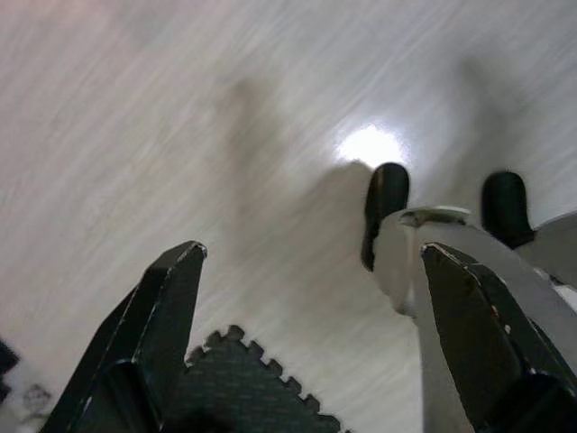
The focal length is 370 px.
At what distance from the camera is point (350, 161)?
619mm

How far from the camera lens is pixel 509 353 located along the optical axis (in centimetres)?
6.9

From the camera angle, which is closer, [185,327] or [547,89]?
[185,327]

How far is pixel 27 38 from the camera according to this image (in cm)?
62.7

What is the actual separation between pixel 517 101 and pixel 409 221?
39.6cm

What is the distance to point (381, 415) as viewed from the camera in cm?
71.8

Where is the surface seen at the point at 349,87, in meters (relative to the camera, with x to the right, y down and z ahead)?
(0.095, -0.209, 0.600)

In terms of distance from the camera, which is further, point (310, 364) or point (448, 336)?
point (310, 364)

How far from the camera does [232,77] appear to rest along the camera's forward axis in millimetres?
601

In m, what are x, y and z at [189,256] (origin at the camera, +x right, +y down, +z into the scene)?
(-0.027, 0.011, 0.097)

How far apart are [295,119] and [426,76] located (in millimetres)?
225

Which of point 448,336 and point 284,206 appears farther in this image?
point 284,206

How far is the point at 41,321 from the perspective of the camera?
732mm

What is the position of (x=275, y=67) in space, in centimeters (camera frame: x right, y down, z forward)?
(-2.7, -23.9, 59.0)

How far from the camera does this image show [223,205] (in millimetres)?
646

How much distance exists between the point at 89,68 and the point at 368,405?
0.812m

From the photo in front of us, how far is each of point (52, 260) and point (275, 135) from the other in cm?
49.8

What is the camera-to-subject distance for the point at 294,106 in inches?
23.66

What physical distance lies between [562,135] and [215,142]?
1.886 feet

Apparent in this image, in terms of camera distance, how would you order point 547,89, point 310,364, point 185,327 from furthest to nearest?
1. point 310,364
2. point 547,89
3. point 185,327

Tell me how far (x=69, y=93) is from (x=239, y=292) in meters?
0.466

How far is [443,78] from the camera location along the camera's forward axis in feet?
1.930

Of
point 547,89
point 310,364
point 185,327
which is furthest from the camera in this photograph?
point 310,364
